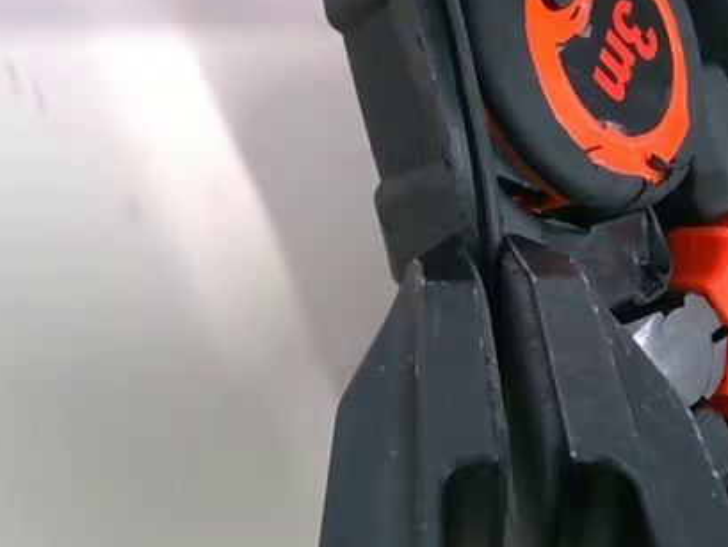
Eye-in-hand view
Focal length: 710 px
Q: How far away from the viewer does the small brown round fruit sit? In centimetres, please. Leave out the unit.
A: Not in view
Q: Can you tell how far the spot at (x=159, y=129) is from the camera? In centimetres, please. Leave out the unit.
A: 18
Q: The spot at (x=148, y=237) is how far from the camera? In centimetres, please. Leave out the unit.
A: 16
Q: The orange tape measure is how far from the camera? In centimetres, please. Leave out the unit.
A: 11
